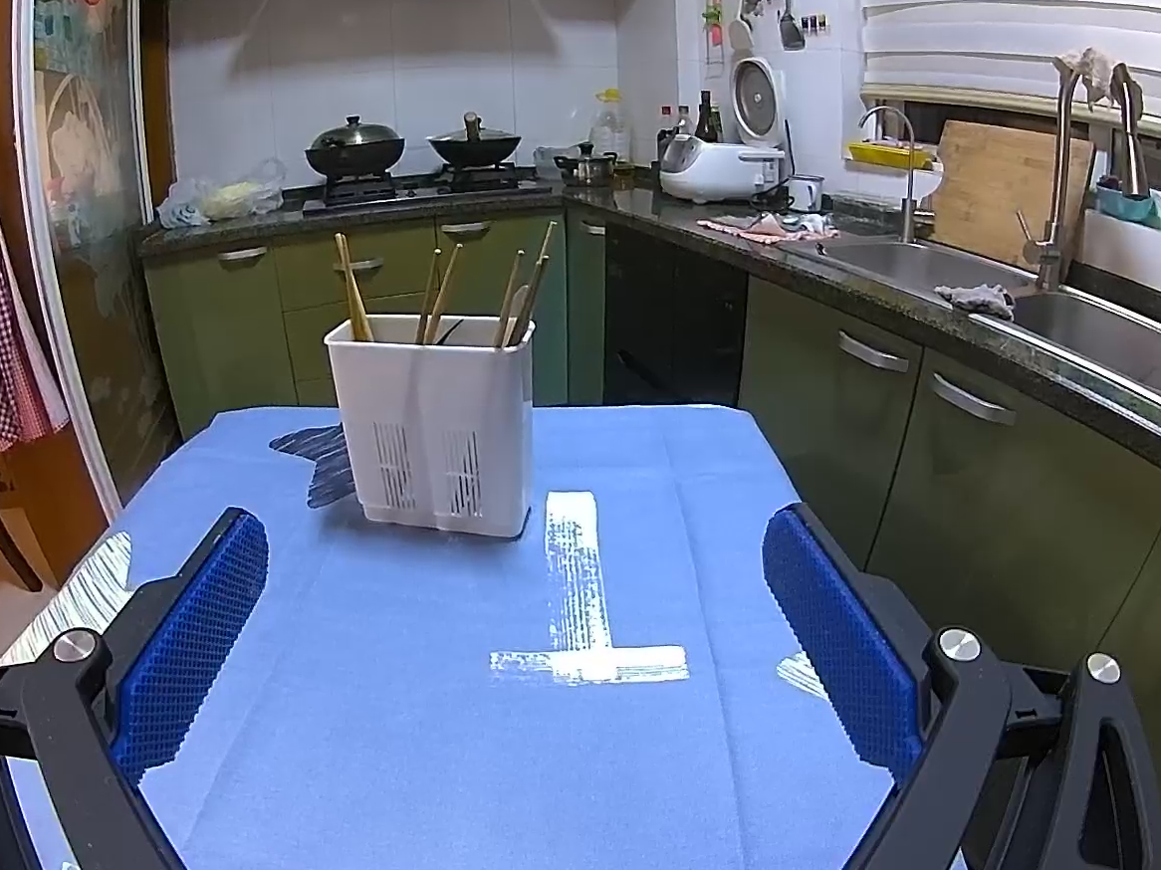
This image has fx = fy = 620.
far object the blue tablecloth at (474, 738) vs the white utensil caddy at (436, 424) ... the white utensil caddy
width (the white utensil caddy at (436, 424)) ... 14.2cm
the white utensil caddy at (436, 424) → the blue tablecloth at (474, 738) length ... 21.6cm
